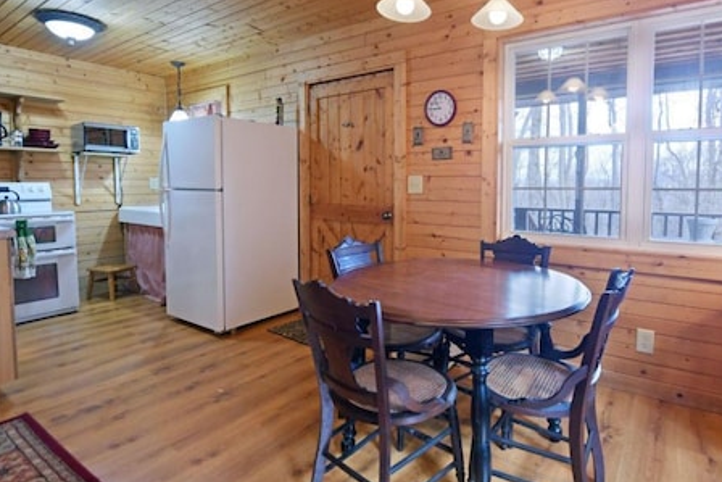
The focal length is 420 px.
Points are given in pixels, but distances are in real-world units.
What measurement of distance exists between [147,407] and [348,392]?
1548 mm

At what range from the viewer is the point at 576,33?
7.84 feet

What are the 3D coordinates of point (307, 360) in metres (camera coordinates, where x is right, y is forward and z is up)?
(-0.35, 3.02, -0.80)

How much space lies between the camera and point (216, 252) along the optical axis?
3453mm

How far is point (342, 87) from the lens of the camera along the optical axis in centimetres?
362

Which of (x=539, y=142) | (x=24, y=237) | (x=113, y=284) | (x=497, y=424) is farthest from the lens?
(x=113, y=284)

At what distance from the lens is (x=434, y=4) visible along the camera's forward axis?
2879 millimetres

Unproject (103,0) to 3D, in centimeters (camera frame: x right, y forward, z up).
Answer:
(-185, 320, 177)

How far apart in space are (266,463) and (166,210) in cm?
258

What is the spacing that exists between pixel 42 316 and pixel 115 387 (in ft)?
6.11

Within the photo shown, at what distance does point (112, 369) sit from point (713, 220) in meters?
3.70

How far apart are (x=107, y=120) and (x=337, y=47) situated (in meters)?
2.99

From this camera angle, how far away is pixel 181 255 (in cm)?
377

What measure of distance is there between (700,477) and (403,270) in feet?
4.98

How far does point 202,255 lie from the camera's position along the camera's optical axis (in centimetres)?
356

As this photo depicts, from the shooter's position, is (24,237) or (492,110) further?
(24,237)

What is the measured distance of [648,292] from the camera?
226cm

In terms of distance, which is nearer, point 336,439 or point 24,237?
point 336,439

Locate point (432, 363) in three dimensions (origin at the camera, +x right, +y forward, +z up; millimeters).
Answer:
(363, 2091, -590)

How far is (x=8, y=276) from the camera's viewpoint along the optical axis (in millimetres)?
2535

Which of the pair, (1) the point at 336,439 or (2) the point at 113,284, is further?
(2) the point at 113,284

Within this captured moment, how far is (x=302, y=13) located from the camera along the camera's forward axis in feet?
10.7

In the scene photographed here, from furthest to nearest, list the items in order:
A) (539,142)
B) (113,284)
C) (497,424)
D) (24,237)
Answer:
(113,284), (24,237), (539,142), (497,424)
